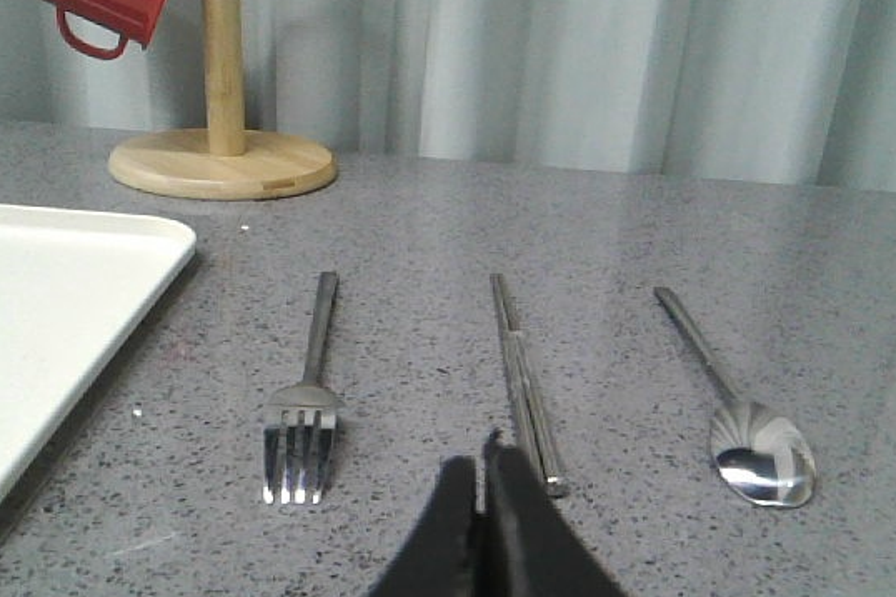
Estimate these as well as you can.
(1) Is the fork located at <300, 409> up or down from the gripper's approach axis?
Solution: down
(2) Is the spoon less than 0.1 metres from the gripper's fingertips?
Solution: nope
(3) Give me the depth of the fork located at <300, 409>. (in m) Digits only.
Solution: 0.286
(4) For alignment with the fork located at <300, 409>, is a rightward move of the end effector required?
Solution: nope
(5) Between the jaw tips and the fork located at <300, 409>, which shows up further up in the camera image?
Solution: the fork located at <300, 409>
